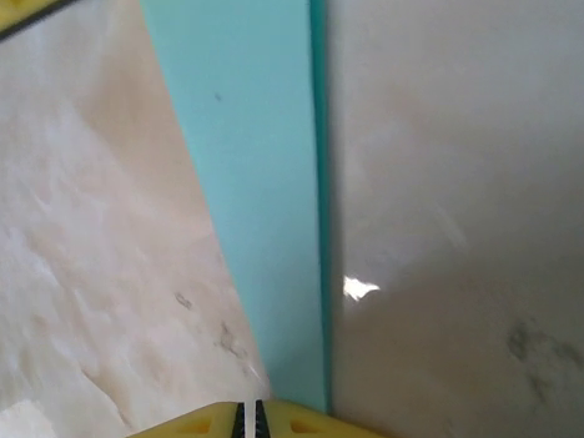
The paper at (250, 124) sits 82 millimeters from the camera.
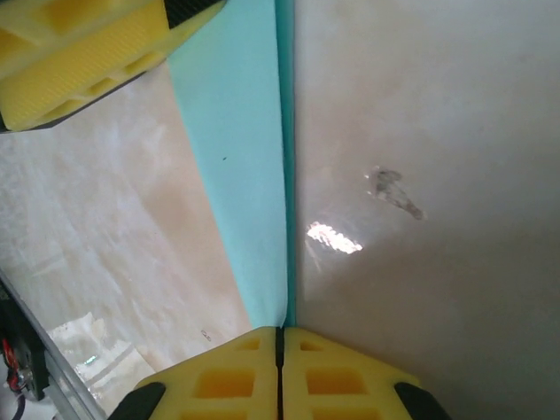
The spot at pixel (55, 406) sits 308 millimeters from the camera.
